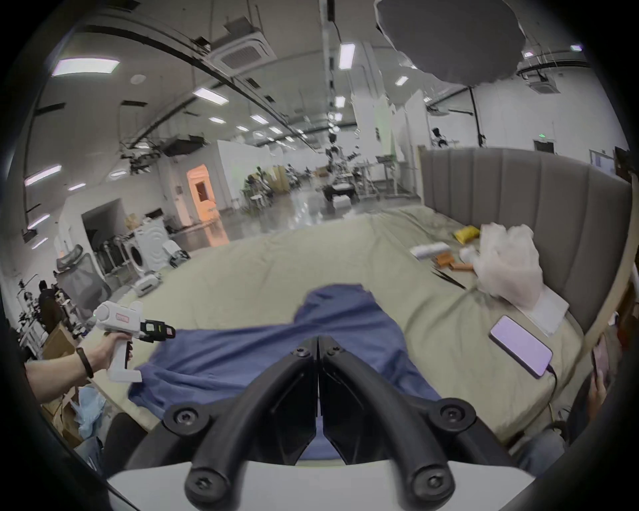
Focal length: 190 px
Next, the distance between the spot at pixel x=267, y=223 and the spot at pixel x=295, y=213.
[a] 3 ft
[b] 2 ft
[c] 5 ft
Answer: [b]
What depth would a depth sensor at the camera report for the spot at pixel x=454, y=165?
[a] 4 ft
[b] 2 ft
Answer: [b]
the depth at the spot at pixel x=290, y=185?
[a] 10 ft
[b] 15 ft
[c] 22 ft
Answer: [c]
What distance is the spot at pixel x=267, y=223 from the camera at?
[a] 6 ft
[b] 13 ft
Answer: [b]
How far is the spot at pixel x=225, y=362 from where the picture was taken?
[a] 2 ft
[b] 1 ft
[c] 5 ft
Answer: [b]
What's the depth to the spot at pixel x=295, y=213?
[a] 9 ft
[b] 13 ft
Answer: [b]
Verify: the spot at pixel x=218, y=378 has smaller depth from the camera than the spot at pixel x=331, y=209.
[a] Yes
[b] No
Answer: [a]
Determine the distance from the spot at pixel x=218, y=378 to the spot at pixel x=331, y=209.
[a] 12 ft
[b] 8 ft
[c] 17 ft
Answer: [a]
